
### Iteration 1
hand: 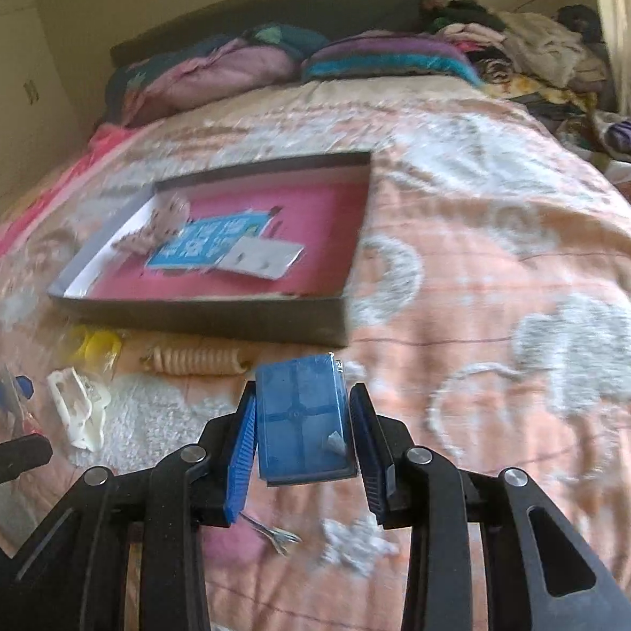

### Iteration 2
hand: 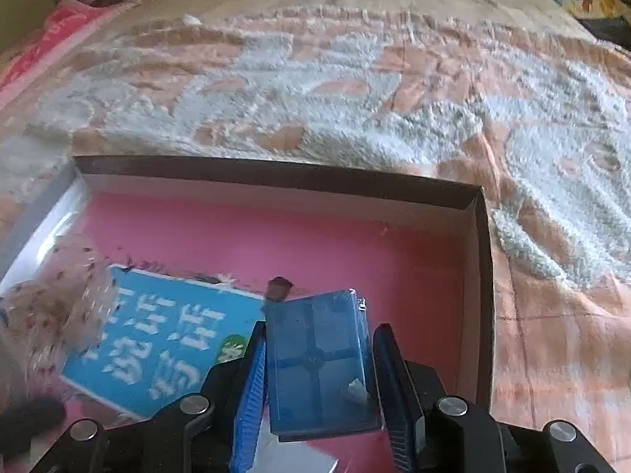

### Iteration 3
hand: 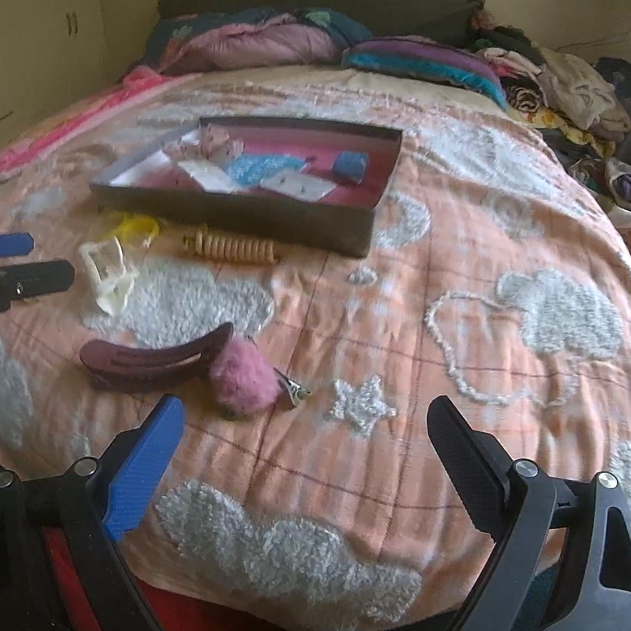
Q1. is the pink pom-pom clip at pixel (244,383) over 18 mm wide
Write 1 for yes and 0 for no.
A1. 1

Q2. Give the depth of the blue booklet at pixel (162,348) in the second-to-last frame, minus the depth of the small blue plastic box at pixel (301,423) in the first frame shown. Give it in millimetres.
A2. 75 mm

